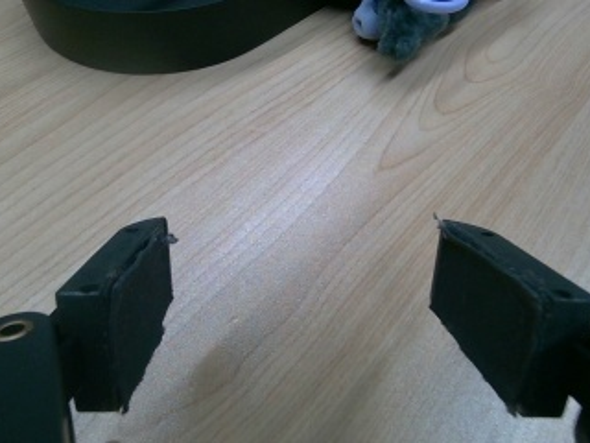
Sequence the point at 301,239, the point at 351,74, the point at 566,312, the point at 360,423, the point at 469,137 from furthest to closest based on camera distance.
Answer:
the point at 351,74 → the point at 469,137 → the point at 301,239 → the point at 360,423 → the point at 566,312

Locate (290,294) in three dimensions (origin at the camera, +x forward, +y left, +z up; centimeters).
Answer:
(13.2, 0.2, -2.4)

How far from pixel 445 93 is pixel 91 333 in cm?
18.3

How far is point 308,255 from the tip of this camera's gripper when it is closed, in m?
0.028

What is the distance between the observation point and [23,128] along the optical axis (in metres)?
0.166

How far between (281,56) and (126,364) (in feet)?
0.568

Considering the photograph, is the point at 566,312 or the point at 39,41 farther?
the point at 39,41

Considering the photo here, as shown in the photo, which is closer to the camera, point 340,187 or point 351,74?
point 340,187

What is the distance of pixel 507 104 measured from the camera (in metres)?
0.190

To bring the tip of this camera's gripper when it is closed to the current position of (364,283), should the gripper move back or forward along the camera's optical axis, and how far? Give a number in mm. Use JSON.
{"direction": "forward", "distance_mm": 22}

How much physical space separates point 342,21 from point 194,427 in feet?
0.687

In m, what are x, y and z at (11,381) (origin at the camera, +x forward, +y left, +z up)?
(0.051, 0.038, -0.022)

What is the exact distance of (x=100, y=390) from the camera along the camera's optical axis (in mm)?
67

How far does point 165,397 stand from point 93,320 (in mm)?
59

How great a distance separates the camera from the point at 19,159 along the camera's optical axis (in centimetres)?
15.6

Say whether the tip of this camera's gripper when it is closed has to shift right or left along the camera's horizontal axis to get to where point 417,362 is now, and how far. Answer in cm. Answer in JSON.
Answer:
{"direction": "right", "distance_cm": 3.6}

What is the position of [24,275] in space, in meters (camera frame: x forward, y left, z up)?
(0.129, 0.092, -0.019)

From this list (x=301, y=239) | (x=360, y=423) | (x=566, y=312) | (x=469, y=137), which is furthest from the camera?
(x=469, y=137)

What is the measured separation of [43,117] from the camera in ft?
0.559

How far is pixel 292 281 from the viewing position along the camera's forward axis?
0.443ft

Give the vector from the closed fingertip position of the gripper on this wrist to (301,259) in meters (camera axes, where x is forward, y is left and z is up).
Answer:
(0.026, -0.001, -0.006)

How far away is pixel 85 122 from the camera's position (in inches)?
6.68

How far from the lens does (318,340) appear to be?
0.125 m

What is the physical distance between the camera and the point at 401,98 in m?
0.189

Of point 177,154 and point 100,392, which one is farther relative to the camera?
point 177,154

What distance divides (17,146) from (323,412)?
0.521 ft
